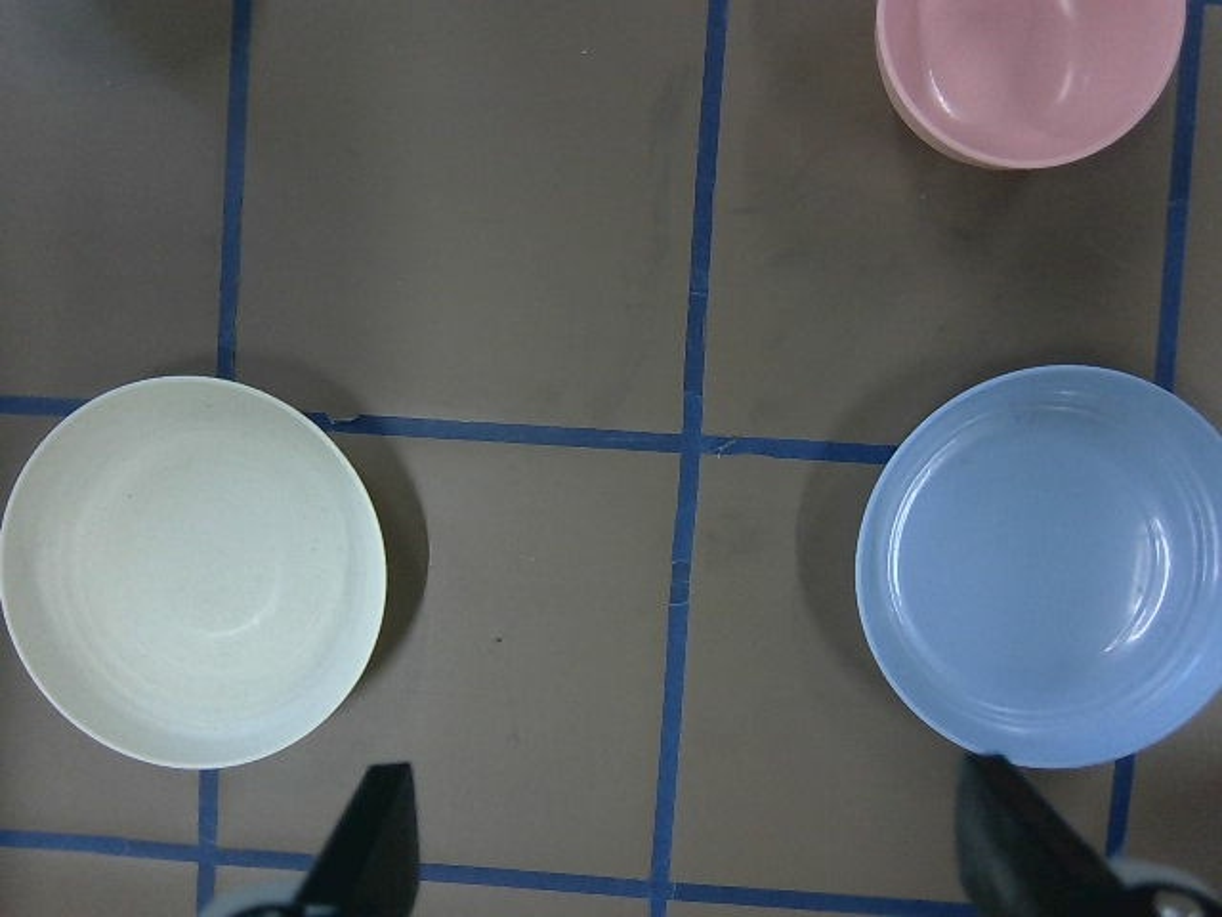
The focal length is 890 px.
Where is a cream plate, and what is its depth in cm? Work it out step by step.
Position in the image: (193, 568)
Opposite edges: (193, 377), (193, 768)
Apparent size = 768 - 377 = 391 px
Physical size: about 20.1 cm
Depth = focal length * physical size / apparent size = 890 * 20.1 / 391 = 45.8 cm
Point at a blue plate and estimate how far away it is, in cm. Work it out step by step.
Position in the image: (1039, 564)
Opposite edges: (1038, 367), (1038, 767)
Apparent size = 767 - 367 = 400 px
Physical size: about 20.1 cm
Depth = focal length * physical size / apparent size = 890 * 20.1 / 400 = 44.7 cm
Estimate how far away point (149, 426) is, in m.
0.457
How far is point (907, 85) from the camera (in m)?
0.424
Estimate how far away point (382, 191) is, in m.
0.462
